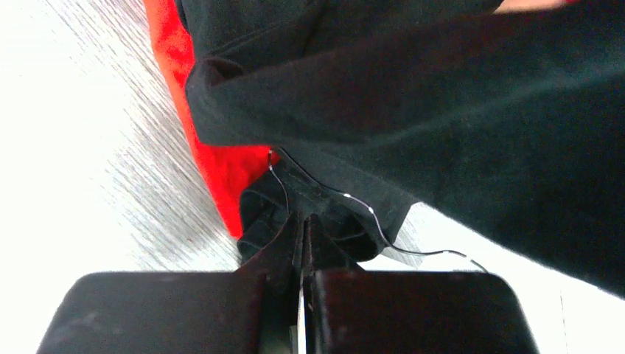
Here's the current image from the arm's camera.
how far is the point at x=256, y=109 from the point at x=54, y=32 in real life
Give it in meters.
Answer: Somewhere around 0.112m.
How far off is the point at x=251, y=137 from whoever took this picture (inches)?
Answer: I'd estimate 4.6in.
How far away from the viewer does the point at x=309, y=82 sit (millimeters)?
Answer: It's 108mm away.
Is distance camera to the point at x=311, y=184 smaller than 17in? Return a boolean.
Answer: true
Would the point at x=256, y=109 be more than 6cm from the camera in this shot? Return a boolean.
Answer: true
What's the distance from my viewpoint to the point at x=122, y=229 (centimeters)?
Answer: Maybe 16.1cm.
